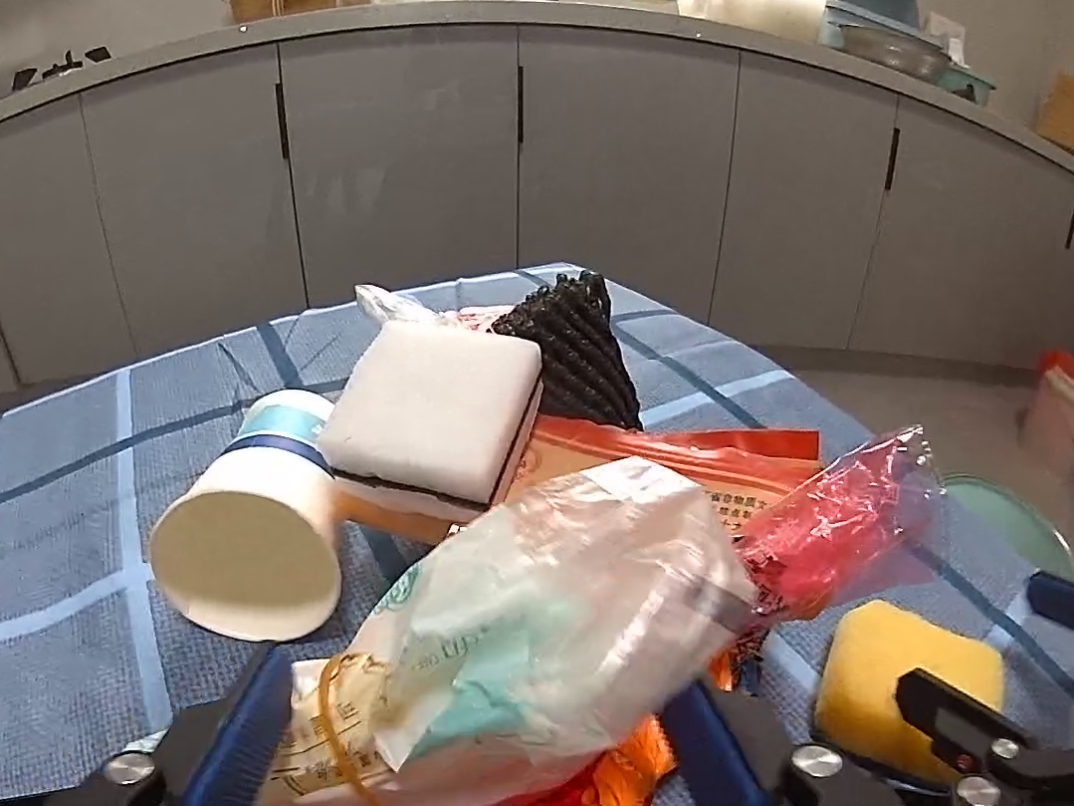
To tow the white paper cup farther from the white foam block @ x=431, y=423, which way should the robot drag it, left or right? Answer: left
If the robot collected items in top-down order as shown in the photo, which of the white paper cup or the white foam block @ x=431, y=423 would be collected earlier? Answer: the white foam block
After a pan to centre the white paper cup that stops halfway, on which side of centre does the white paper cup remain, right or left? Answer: left
